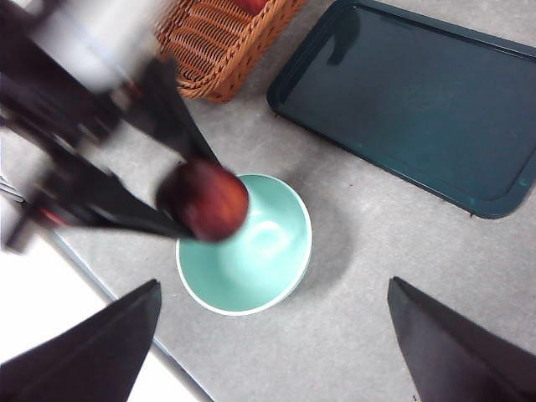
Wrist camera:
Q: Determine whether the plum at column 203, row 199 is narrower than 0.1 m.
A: Yep.
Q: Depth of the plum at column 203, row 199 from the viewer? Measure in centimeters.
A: About 22.4 cm.
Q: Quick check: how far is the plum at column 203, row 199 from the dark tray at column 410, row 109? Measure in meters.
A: About 0.237 m.
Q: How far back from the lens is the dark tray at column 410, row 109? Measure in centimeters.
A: About 36.2 cm.
